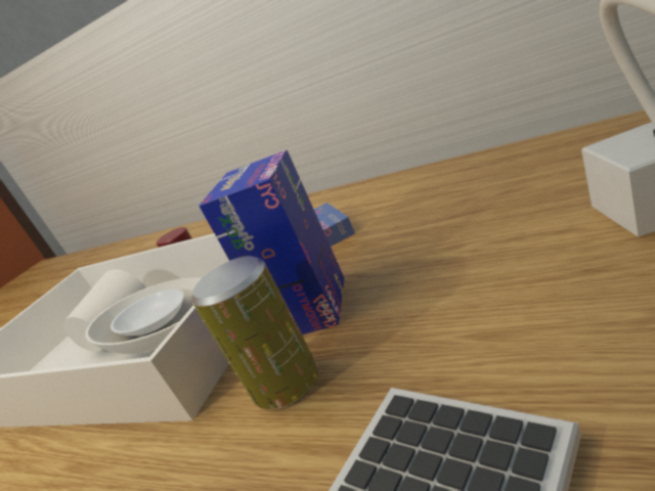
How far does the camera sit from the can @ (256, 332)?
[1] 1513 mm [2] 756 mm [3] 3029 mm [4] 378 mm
4
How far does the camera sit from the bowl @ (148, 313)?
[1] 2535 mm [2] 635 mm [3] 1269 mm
2
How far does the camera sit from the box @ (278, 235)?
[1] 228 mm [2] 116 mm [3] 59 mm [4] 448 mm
4
